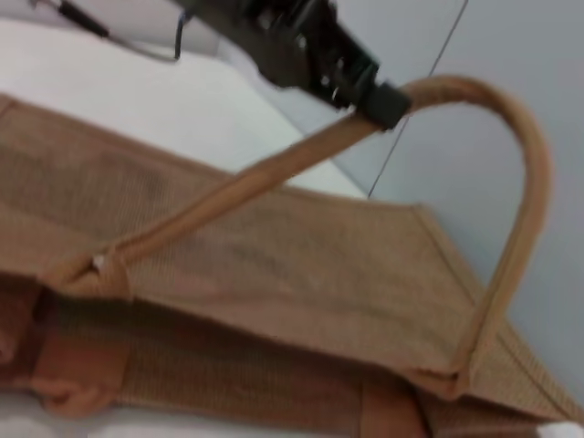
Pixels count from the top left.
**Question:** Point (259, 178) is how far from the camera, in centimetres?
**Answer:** 25.9

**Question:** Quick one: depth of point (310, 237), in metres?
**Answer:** 0.424

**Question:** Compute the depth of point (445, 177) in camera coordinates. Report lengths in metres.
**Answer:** 0.509

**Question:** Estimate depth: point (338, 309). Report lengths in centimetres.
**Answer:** 34.3

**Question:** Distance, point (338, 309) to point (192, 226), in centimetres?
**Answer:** 12.0

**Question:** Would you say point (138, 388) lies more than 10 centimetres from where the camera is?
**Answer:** yes

